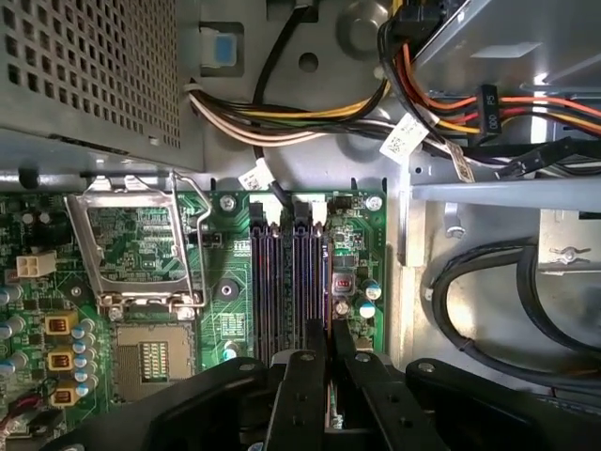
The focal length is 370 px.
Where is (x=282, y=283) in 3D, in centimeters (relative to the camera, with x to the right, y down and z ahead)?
(-0.9, 2.6, 18.2)

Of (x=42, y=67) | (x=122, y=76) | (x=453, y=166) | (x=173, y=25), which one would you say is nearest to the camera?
(x=42, y=67)

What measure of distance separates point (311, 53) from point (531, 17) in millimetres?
108

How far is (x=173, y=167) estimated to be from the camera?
0.14 meters

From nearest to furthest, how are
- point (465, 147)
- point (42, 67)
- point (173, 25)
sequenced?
point (42, 67) < point (173, 25) < point (465, 147)

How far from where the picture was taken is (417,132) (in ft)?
0.52

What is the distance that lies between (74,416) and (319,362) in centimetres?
15.3

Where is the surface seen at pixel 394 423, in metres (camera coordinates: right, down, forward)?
(0.020, 0.041, 0.078)

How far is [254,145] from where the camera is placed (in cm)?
17.9

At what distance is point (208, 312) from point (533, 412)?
14.4cm

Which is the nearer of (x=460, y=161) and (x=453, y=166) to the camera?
(x=460, y=161)

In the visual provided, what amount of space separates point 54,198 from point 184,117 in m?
0.08

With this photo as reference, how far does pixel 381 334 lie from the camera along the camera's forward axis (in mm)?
193

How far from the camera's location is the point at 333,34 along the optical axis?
185 mm

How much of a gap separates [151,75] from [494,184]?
0.11 metres

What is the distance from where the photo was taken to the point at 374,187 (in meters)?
0.19

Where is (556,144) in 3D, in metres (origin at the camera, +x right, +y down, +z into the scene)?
(0.072, -0.024, 0.103)

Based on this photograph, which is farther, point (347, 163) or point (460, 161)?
point (347, 163)

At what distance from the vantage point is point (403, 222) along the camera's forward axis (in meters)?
0.19

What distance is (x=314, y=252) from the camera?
0.590 feet

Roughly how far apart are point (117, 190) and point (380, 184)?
125 millimetres

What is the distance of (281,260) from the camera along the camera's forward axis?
18.1 cm

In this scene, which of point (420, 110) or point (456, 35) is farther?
point (420, 110)
